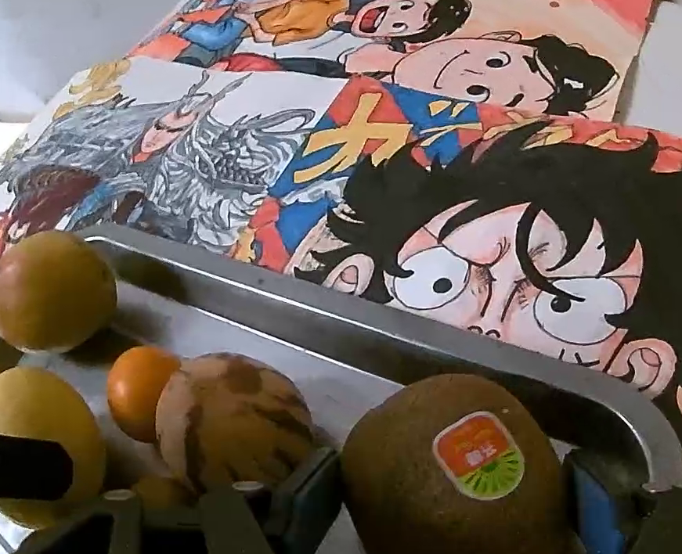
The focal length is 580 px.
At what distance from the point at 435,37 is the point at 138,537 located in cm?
32.6

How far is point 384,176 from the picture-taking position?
0.866 ft

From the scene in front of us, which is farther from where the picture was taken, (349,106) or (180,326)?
(349,106)

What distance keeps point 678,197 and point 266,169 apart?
193 mm

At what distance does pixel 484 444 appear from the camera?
0.386ft

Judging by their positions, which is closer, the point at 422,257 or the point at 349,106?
the point at 422,257

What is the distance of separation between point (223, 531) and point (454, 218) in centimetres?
18.0

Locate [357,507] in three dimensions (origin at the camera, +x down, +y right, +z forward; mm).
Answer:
(52, 2, 125)

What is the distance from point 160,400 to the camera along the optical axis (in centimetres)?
17.8

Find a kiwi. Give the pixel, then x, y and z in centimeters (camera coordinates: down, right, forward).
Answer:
[453, 487], at (4.3, 2.2, 11.3)

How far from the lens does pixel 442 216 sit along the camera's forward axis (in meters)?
0.240

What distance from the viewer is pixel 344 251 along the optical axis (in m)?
0.245

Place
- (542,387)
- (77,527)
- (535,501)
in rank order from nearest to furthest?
(77,527) → (535,501) → (542,387)

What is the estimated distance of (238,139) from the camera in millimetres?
311

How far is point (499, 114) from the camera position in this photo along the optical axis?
0.881ft

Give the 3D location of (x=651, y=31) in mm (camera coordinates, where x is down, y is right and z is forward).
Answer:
(-151, 176, 290)

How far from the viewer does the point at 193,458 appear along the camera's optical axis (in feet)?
0.528

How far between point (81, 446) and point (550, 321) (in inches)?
6.62
